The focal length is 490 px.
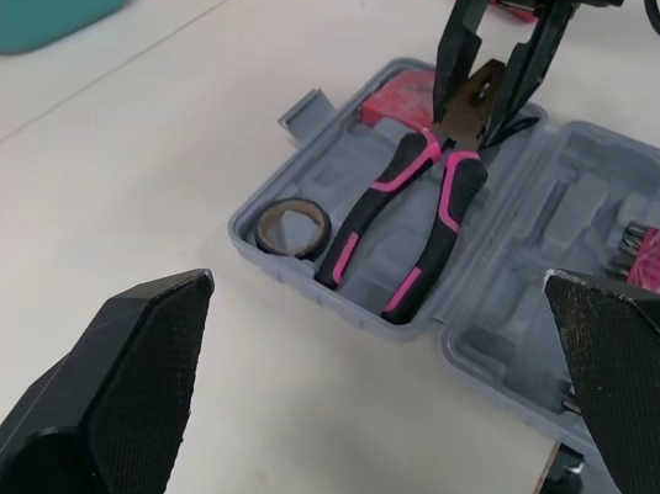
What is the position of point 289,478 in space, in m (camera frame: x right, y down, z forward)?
(-0.018, 0.101, 0.210)

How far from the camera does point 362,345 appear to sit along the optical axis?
24.4 cm

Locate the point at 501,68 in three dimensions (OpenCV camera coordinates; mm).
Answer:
(96, -101, 271)

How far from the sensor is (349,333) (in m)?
0.248

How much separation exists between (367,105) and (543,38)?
0.118 meters

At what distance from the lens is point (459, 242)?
0.878 ft

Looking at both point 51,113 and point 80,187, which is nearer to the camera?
point 80,187

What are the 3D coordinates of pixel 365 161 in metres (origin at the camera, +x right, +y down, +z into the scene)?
(0.023, -0.054, 0.309)

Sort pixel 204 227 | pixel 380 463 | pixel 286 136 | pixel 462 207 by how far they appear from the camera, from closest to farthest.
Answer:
1. pixel 380 463
2. pixel 462 207
3. pixel 204 227
4. pixel 286 136

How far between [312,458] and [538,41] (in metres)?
0.224

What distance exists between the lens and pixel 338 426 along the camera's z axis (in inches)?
8.73

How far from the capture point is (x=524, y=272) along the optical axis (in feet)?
0.858

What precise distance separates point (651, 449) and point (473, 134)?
8.47 inches

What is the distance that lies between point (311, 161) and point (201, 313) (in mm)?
221

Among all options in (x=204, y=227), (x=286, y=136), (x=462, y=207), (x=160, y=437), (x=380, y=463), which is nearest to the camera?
(x=160, y=437)

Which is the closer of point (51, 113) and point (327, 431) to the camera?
point (327, 431)

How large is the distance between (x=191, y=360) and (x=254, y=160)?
247 mm

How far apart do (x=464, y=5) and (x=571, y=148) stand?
4.52 inches

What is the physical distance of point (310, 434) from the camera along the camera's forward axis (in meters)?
0.220

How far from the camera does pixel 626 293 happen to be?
0.260ft

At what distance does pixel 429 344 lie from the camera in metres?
0.243

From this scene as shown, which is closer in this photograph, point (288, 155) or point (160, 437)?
point (160, 437)

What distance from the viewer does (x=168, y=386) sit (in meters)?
0.077
